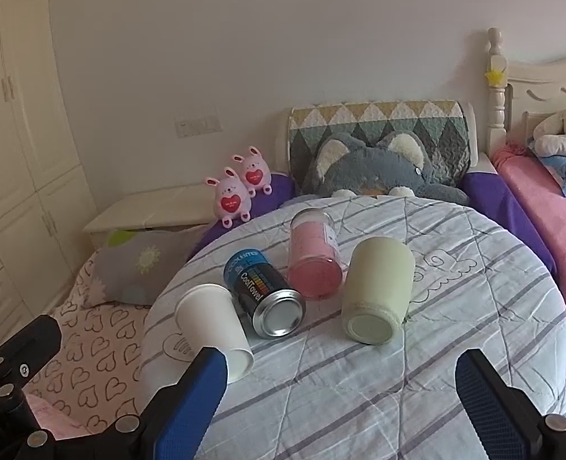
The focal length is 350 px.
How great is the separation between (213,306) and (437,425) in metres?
0.252

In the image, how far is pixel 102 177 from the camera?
1.982 m

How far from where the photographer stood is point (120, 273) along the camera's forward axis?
1281mm

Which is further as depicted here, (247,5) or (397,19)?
(247,5)

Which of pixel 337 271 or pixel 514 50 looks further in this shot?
pixel 514 50

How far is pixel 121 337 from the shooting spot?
1.104 m

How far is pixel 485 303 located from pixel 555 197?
2.556ft

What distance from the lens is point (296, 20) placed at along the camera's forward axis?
1258 millimetres

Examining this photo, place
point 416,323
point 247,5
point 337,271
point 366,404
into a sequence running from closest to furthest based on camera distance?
point 366,404 → point 416,323 → point 337,271 → point 247,5

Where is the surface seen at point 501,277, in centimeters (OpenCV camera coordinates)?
(28.3, 5.8, 38.7)

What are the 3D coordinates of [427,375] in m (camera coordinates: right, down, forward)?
(0.135, 0.138, 0.290)

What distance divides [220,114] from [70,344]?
1184 millimetres

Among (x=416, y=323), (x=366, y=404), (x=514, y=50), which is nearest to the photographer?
(x=366, y=404)

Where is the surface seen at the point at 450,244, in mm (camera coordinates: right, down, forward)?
(246, 19, 472)

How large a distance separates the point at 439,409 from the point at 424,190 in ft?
2.944

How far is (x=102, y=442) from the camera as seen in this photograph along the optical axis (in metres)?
0.066

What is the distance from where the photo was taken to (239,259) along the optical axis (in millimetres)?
436

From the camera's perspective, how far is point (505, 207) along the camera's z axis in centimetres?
80.8

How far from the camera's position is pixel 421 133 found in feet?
3.746

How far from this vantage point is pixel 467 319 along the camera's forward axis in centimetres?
34.0

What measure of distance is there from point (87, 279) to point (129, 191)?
668mm

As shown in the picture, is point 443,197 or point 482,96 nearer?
point 443,197

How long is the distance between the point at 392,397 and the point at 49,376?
1260 millimetres
